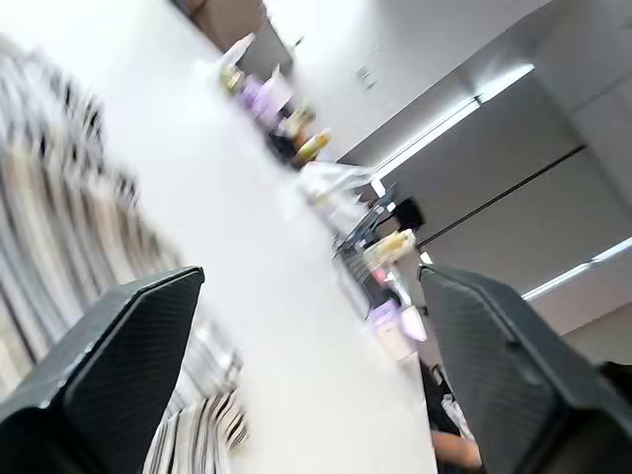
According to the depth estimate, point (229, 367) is 262 mm from the camera.
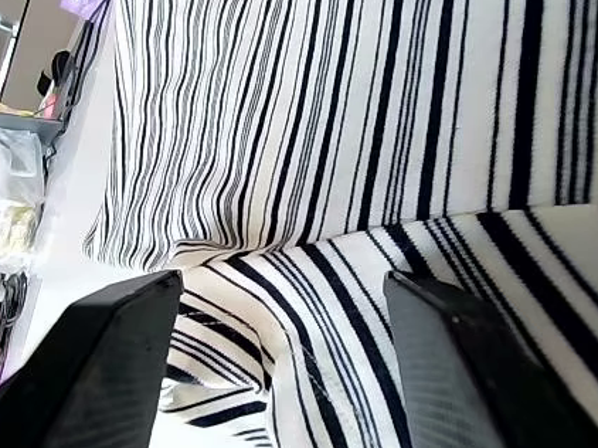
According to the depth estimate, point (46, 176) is 864 mm from the camera.
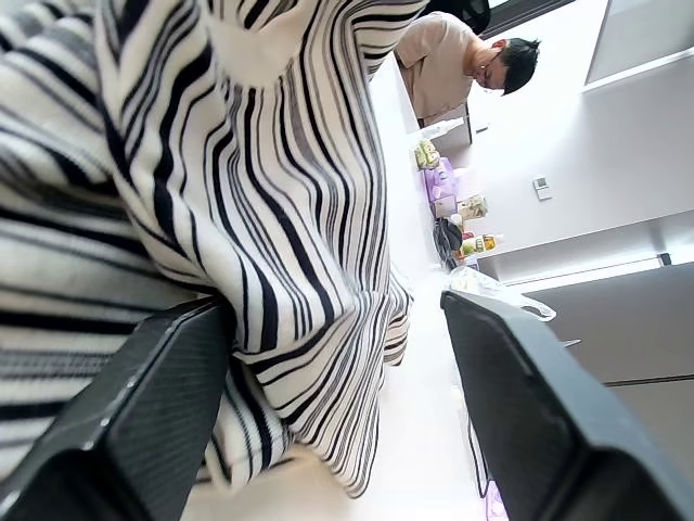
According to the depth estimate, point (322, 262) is 123 mm from the camera.
